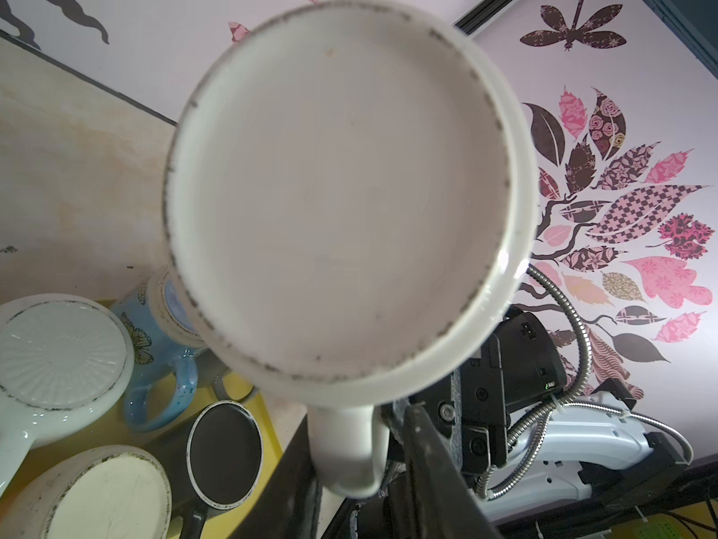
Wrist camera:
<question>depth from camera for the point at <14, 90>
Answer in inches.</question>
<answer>13.9in</answer>
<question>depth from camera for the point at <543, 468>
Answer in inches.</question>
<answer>14.7in</answer>
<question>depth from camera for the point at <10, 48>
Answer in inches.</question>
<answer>14.7in</answer>
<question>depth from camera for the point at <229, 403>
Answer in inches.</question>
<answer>11.5in</answer>
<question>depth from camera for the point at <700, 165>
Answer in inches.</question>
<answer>22.8in</answer>
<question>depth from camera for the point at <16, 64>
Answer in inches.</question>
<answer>14.6in</answer>
